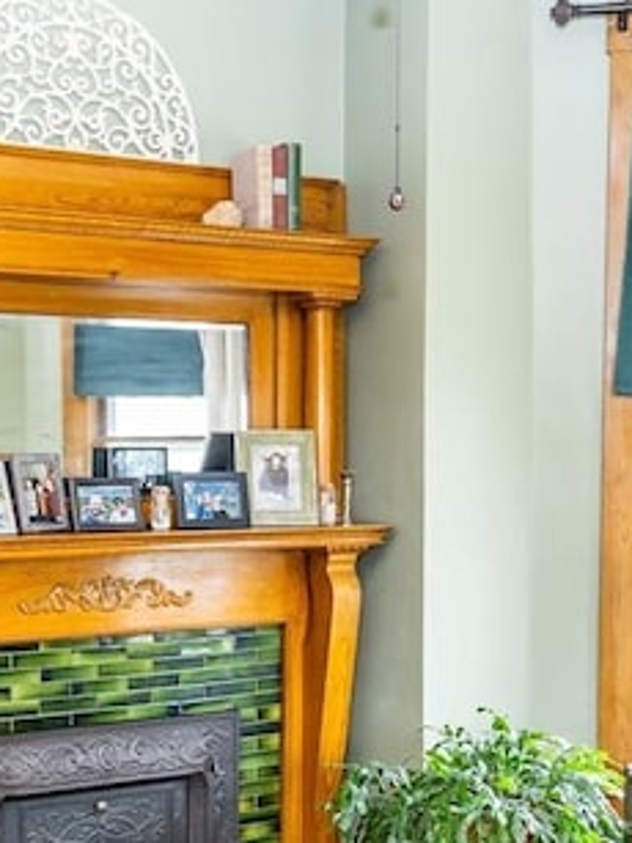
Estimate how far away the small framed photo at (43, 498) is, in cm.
292.8
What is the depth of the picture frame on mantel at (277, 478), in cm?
316.8
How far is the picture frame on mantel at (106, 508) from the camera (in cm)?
298.4
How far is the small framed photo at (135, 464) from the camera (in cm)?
311.2
